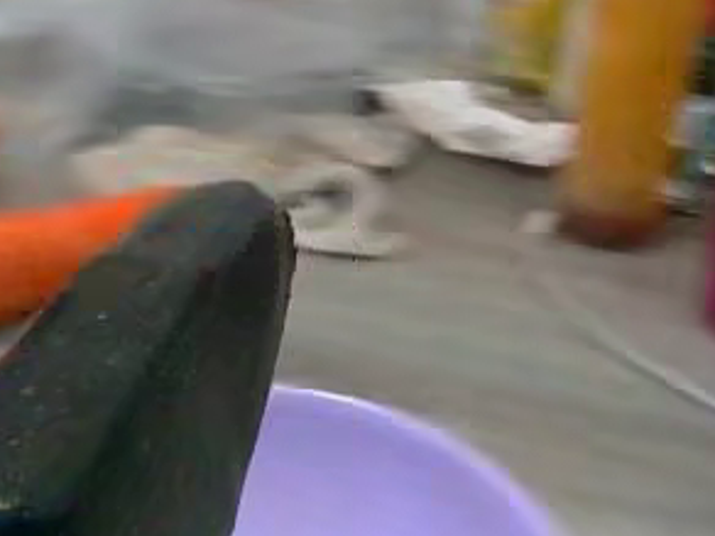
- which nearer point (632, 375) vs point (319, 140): Point (632, 375).
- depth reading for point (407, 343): 0.381m.
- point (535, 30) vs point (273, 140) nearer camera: Point (273, 140).
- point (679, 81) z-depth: 0.428m.
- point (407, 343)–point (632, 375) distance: 0.086m.
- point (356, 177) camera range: 0.463m.
